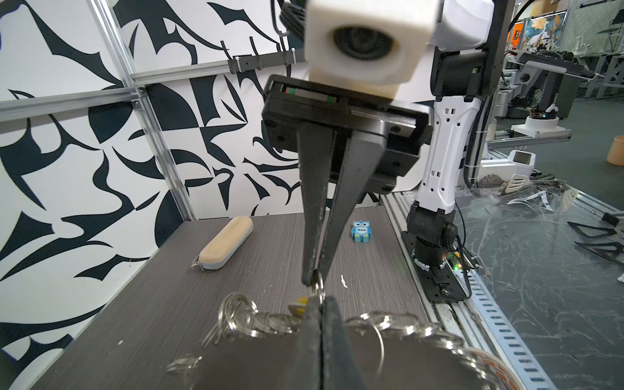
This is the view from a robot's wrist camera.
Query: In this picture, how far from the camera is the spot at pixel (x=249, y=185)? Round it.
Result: approx. 0.79 m
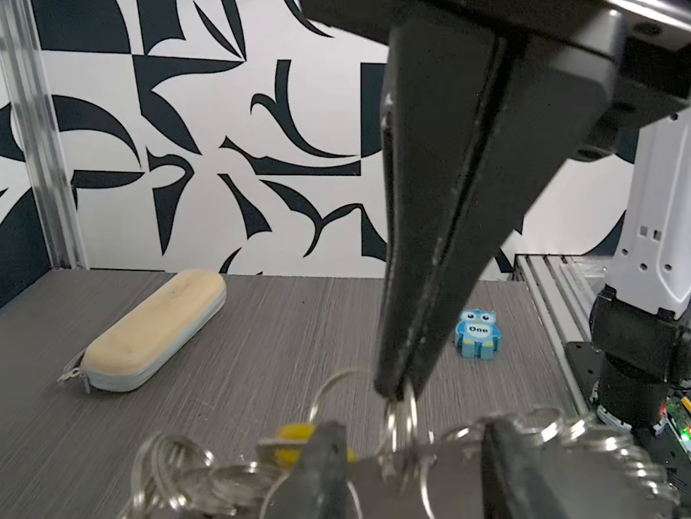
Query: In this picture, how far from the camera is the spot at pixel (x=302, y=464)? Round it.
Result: approx. 0.09 m
